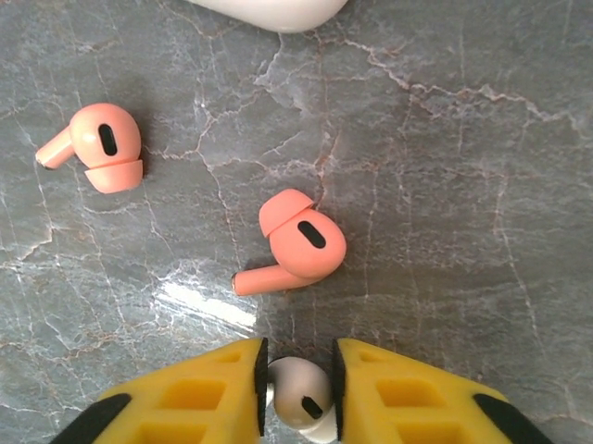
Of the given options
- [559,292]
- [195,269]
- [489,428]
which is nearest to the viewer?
[489,428]

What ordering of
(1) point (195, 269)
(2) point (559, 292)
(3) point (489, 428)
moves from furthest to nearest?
(1) point (195, 269), (2) point (559, 292), (3) point (489, 428)

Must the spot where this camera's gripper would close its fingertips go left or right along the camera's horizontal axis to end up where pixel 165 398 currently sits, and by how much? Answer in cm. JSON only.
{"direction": "left", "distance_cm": 2.4}

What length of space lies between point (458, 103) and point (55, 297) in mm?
129

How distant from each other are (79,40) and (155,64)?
0.023m

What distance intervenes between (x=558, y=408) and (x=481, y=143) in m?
0.063

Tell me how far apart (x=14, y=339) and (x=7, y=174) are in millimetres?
59

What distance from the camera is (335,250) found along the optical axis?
7.5 centimetres

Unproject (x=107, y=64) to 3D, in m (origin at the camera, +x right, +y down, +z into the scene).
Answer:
(-0.050, -0.040, 0.093)

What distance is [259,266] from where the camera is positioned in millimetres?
94

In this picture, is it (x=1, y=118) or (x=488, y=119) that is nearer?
(x=488, y=119)

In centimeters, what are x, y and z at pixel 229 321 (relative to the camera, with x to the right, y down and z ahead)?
(-2.0, 2.8, 10.0)

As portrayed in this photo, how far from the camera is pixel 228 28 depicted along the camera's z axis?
0.083 meters

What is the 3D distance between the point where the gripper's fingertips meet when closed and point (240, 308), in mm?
20

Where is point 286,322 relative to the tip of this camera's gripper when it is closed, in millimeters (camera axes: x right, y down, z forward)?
(-4, -8, 2)

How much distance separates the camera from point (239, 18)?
0.072m

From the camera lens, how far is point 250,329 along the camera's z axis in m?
0.099

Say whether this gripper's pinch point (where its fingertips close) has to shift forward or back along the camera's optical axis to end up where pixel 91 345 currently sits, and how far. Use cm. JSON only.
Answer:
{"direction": "forward", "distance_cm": 2.3}

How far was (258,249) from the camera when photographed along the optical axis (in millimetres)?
93

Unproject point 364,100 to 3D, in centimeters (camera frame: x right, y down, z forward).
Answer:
(1.4, -2.6, 7.8)

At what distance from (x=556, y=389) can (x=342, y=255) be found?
0.058 m

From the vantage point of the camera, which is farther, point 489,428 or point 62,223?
point 62,223

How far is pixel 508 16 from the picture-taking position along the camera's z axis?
0.224ft

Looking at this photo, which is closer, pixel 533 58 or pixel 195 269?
pixel 533 58

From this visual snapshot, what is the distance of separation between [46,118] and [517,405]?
143 mm

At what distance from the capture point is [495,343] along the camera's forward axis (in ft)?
0.269

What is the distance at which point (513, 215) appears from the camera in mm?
75
